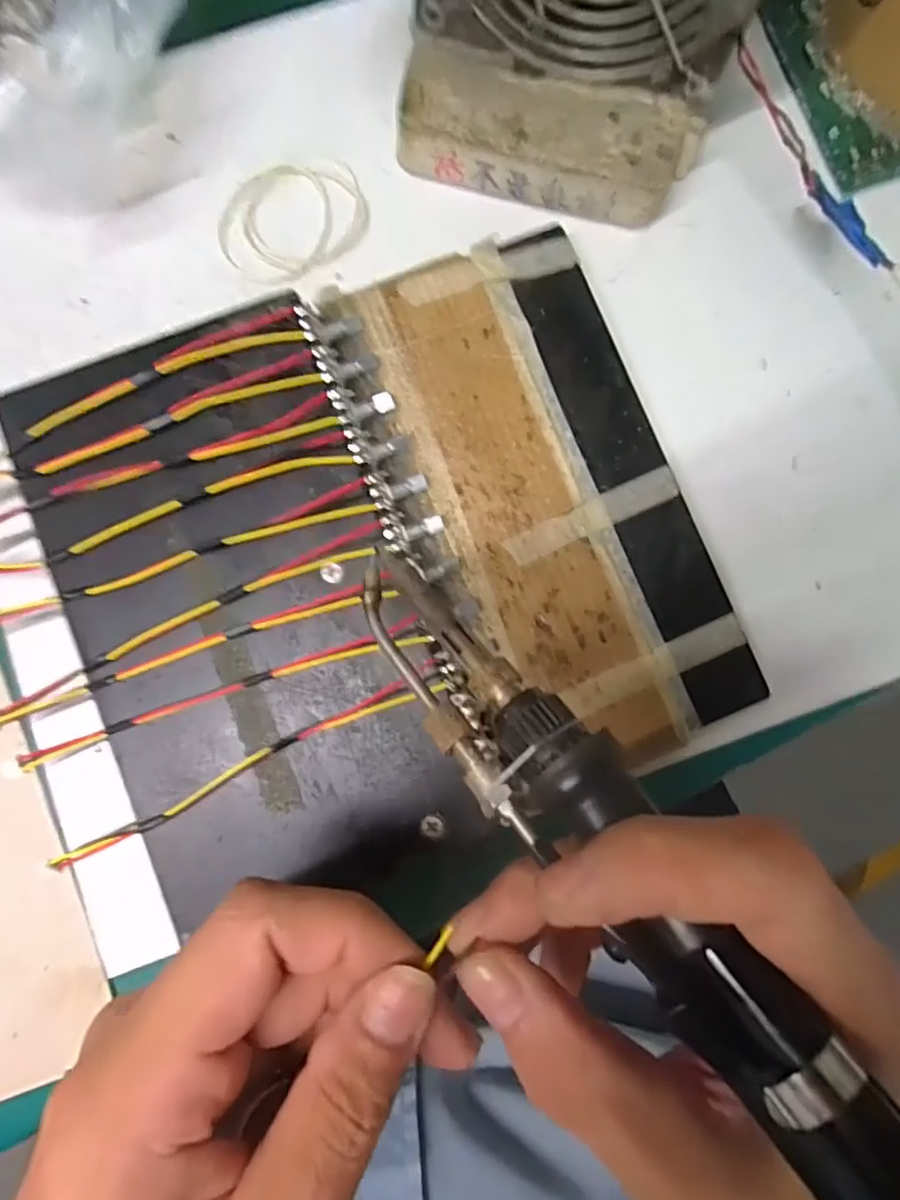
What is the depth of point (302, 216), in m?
0.247
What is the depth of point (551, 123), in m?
0.234
